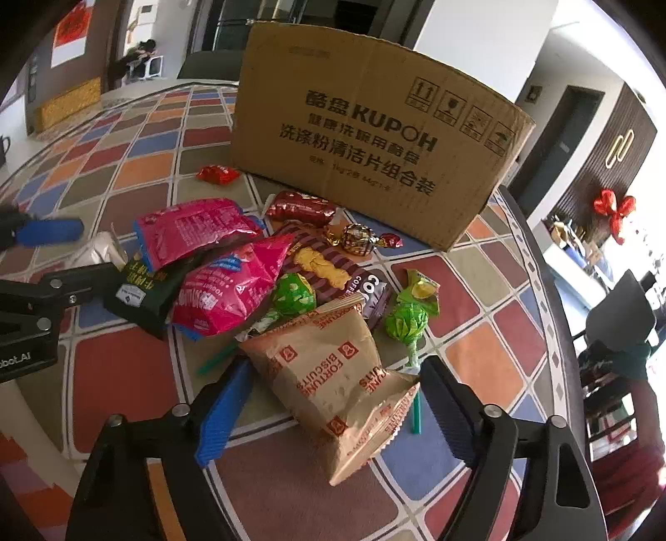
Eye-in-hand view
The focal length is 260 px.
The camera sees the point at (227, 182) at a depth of 19.8 cm.
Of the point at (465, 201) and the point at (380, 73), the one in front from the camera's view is the point at (380, 73).
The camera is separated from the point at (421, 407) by 13.0 cm.
